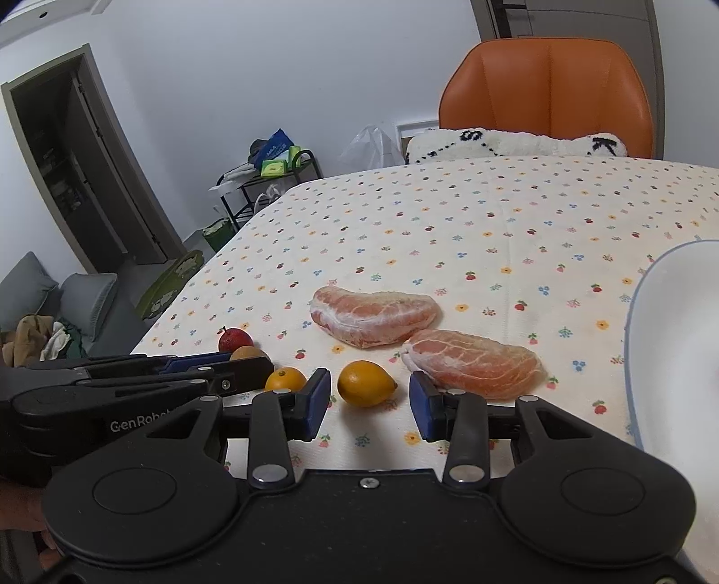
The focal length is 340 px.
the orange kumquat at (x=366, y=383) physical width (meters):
0.03
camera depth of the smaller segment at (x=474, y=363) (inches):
6
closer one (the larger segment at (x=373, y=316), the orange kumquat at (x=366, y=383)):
orange kumquat
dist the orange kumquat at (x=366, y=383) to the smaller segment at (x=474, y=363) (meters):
0.05
